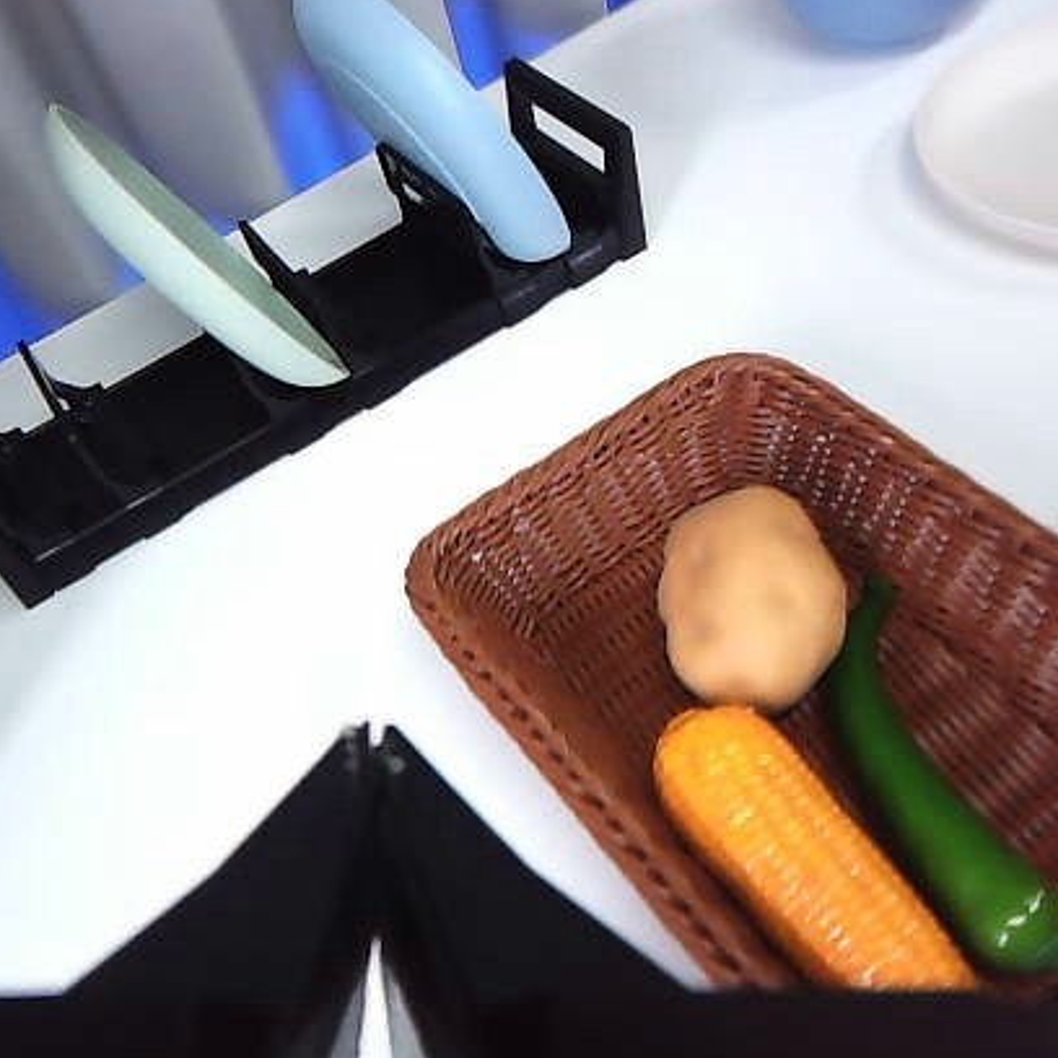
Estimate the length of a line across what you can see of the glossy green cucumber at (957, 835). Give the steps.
Physical span ≈ 13.7 cm
Edges: (846, 631), (1034, 974)
Span in pixels = √((1034 − 846)² + (974 − 631)²) = 391 px
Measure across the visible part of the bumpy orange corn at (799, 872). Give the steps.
Physical span ≈ 4.4 cm
Edges: (755, 911), (857, 823)
Span in pixels = √((857 − 755)² + (911 − 823)²) = 135 px
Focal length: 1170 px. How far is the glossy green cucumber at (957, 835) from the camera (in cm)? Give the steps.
Distance from the camera = focal length × physical span ÷ span in pixels = 1170 × 13.7 ÷ 391 = 41.0 cm
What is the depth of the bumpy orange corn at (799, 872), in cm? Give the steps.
Distance from the camera = focal length × physical span ÷ span in pixels = 1170 × 4.4 ÷ 135 = 38.1 cm
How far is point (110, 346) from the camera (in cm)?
76.8
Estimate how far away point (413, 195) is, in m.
0.710
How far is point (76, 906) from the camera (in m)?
0.510
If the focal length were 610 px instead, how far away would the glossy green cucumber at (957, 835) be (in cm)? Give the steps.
Distance from the camera = focal length × physical span ÷ span in pixels = 610 × 13.7 ÷ 391 = 21.4 cm
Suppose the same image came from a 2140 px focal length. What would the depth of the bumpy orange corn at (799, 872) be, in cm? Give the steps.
Distance from the camera = focal length × physical span ÷ span in pixels = 2140 × 4.4 ÷ 135 = 69.7 cm
